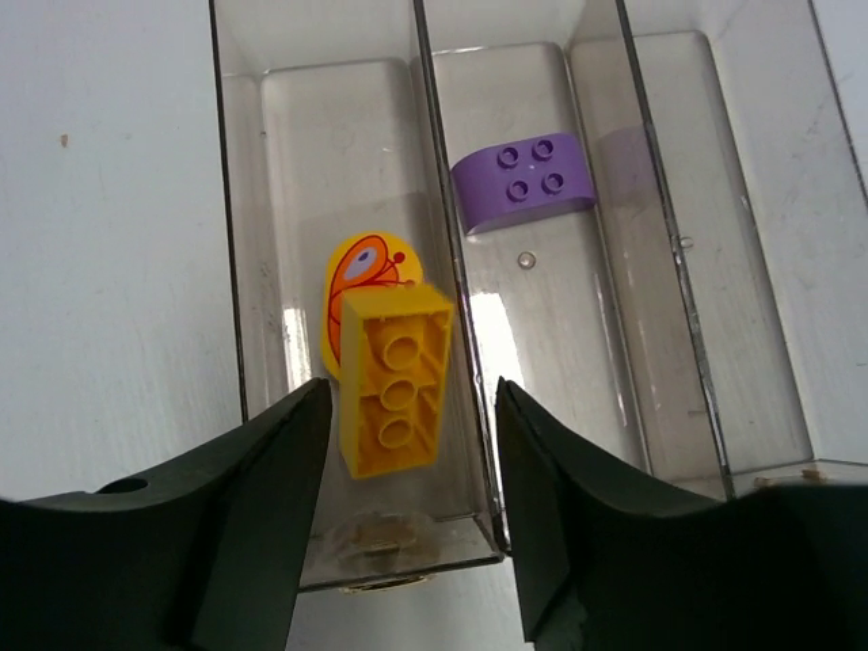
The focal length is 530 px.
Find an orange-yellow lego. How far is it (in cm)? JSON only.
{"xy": [396, 328], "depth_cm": 12.5}
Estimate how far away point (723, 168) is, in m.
0.262
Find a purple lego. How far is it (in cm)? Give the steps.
Position in the image: (510, 183)
Opposite edges: (514, 143), (531, 219)
Span in the image = √((531 − 514)² + (219 − 143)²) = 78 px
Physical span ≈ 3.4 cm
Depth = focal length × physical span / span in the image = 530 × 3.4 / 78 = 23.1 cm
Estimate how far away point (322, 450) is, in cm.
14.2
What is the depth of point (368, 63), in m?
0.263
